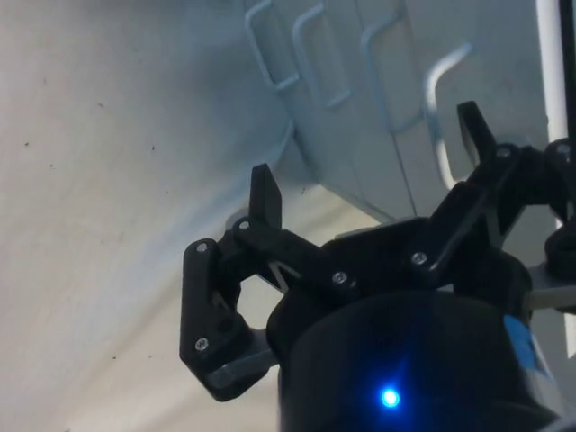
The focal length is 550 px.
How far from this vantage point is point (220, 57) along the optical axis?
0.483 m

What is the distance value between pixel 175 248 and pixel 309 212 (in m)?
0.152

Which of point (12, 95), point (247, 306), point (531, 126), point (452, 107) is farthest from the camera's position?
point (247, 306)

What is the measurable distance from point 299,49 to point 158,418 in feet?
1.392

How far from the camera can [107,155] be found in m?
0.469

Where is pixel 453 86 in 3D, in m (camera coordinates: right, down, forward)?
(0.079, -0.068, 0.268)

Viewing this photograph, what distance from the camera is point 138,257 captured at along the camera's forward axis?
0.519 metres

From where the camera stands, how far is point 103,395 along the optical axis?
0.557 m

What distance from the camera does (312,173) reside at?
22.79 inches

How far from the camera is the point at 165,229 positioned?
20.53 inches

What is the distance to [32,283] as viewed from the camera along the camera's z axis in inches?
18.92

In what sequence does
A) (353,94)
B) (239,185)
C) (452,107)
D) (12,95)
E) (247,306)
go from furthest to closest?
(247,306)
(239,185)
(12,95)
(353,94)
(452,107)

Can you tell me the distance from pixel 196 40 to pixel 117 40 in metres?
0.065

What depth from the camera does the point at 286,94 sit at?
20.19 inches

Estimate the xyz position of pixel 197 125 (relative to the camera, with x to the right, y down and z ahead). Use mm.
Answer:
(-84, -91, 497)

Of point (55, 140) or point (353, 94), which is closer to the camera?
point (353, 94)

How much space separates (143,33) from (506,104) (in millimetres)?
312

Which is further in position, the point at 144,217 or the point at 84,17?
the point at 144,217

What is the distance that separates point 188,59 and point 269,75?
71mm

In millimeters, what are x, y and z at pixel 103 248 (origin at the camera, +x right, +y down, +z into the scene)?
(-170, 21, 499)

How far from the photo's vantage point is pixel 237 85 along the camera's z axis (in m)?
0.500

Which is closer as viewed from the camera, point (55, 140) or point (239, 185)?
point (55, 140)

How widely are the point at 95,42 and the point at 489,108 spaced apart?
31.5 centimetres
